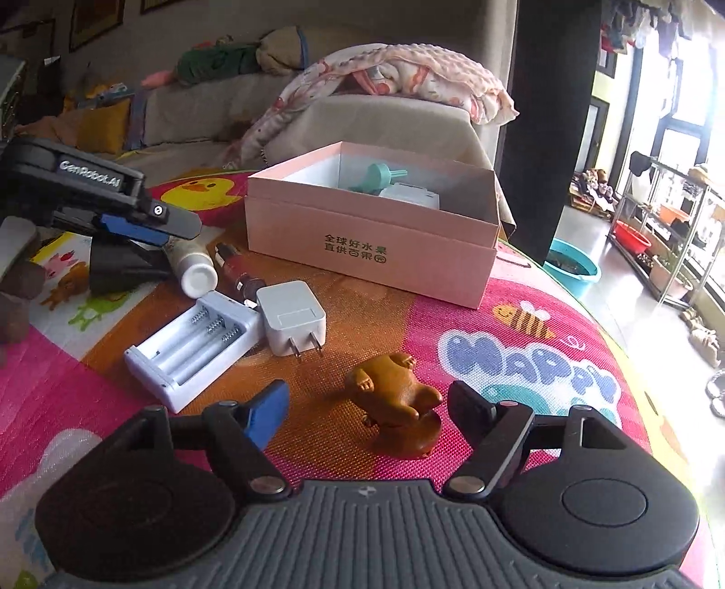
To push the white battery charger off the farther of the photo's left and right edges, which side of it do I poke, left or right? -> left
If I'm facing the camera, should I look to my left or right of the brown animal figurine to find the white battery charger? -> right
